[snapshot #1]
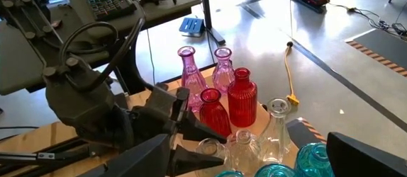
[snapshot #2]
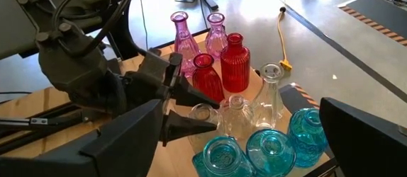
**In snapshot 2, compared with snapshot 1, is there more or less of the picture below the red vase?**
more

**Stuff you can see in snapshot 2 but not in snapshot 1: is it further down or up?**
down

